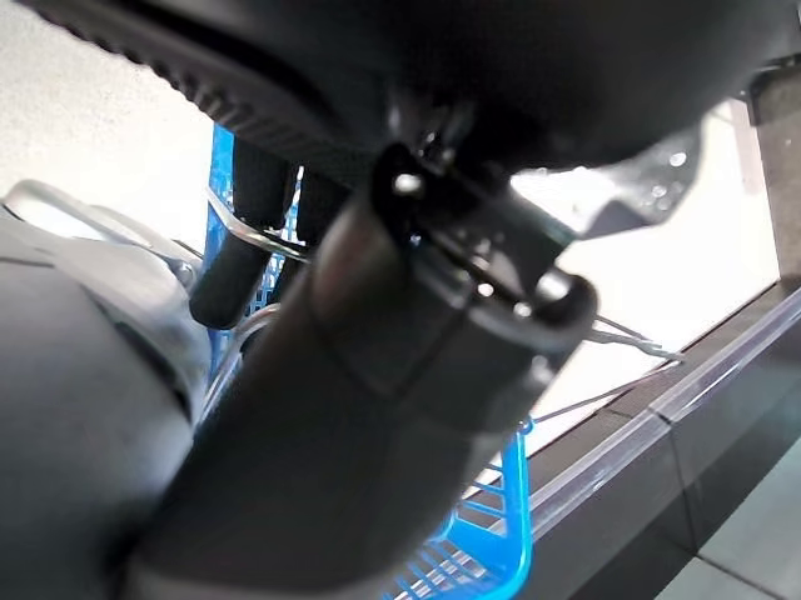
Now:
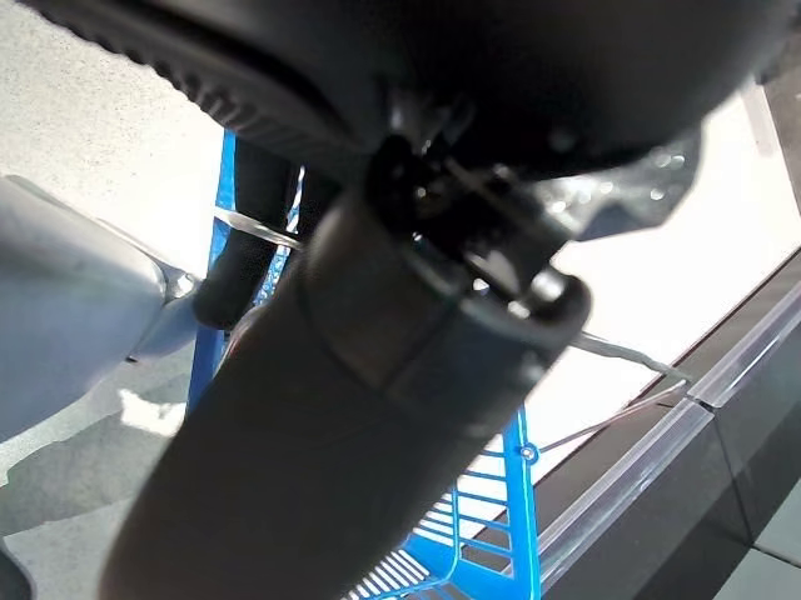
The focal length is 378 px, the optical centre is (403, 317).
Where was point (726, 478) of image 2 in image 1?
[677, 488]
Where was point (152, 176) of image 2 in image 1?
[168, 147]
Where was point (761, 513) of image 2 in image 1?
[707, 525]
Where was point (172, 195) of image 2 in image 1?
[186, 167]
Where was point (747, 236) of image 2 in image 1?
[724, 268]
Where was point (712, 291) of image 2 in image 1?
[685, 315]
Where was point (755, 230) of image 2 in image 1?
[732, 262]
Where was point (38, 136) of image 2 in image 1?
[64, 96]
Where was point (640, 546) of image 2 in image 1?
[589, 541]
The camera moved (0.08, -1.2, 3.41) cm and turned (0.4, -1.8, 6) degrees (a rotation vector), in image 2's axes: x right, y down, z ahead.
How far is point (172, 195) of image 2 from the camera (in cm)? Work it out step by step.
Same point in image 1: (186, 167)
Lens distortion: small
Without the rotation = (186, 167) rotated by (-0.4, 1.8, -6) degrees = (188, 195)
Disparity in x = 188 - 172 = 16 px
Pixels from centre = 188 - 403 = -215 px
Depth = (focal length * move right - pixels from centre * move ahead) / disparity = (378 * 0.08 - (-215) * 3.41) / 16 = (30.24 - (-733.15)) / 16 = 763.39 / 16 = 47.7 cm
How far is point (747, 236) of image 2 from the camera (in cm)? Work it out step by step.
Same point in image 1: (724, 268)
Lens distortion: small
Without the rotation = (724, 268) rotated by (-0.4, 1.8, -6) degrees = (738, 235)
Disparity in x = 738 - 747 = -9 px, too small to triangulate
Depth by eye ~ 93.9 cm
